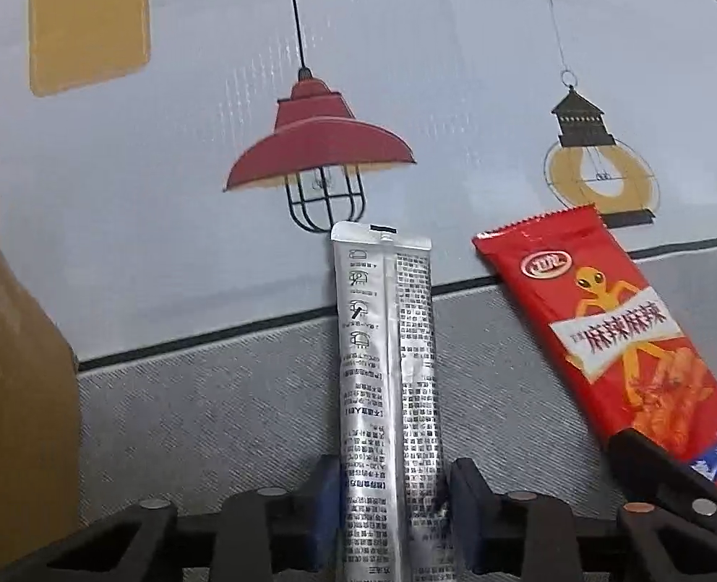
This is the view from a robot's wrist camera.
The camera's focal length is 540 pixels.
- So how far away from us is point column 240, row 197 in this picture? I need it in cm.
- I'd say 21.4cm.
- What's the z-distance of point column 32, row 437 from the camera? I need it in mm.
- It's roughly 133mm from the lens.
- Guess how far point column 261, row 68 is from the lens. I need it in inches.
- That's 8.6in.
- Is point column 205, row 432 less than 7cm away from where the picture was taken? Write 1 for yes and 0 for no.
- 0
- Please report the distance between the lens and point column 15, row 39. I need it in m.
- About 0.195m.
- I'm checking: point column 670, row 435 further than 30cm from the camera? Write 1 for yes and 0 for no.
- 0
